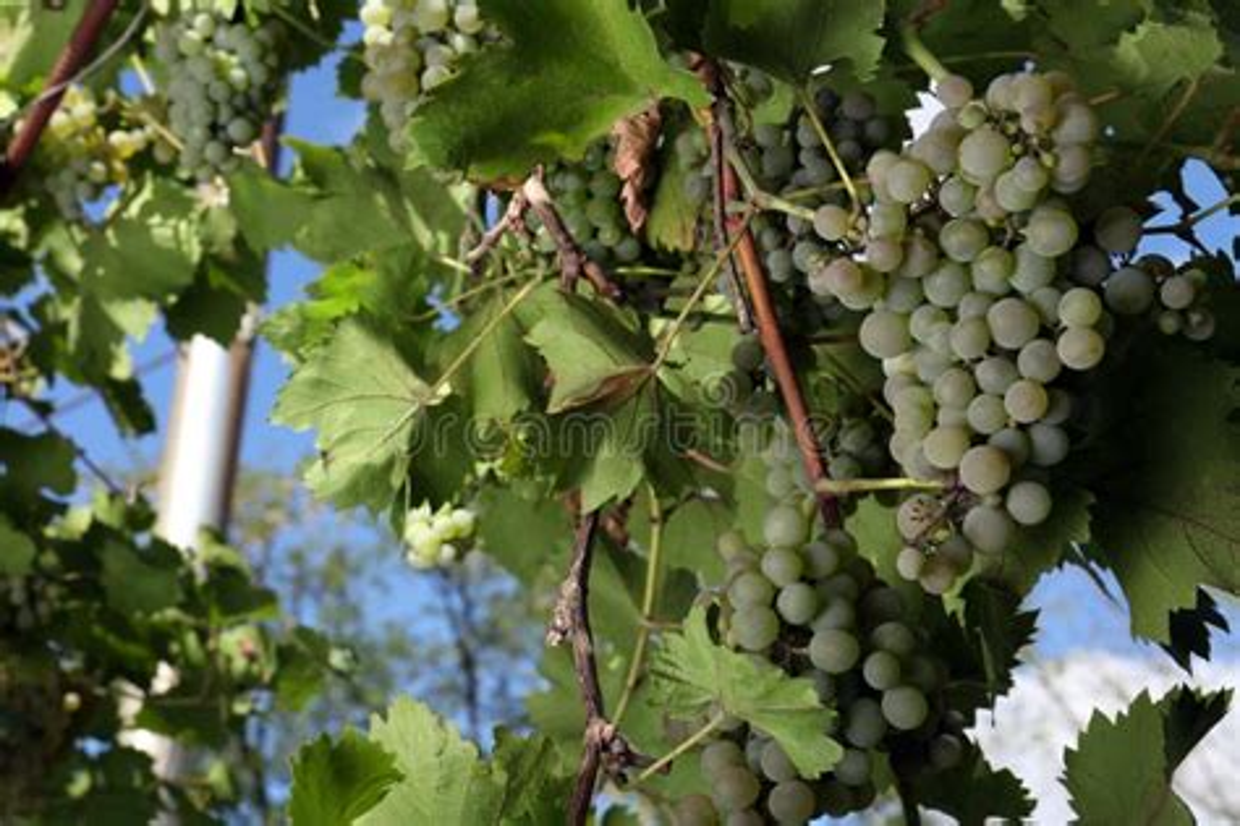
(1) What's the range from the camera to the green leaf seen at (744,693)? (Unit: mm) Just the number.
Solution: 758
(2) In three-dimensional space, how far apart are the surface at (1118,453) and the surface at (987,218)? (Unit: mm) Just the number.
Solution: 103
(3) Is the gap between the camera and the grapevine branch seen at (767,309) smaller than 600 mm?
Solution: no
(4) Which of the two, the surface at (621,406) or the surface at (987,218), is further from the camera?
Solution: surface at (621,406)
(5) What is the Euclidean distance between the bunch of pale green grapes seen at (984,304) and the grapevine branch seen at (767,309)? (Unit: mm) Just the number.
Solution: 98
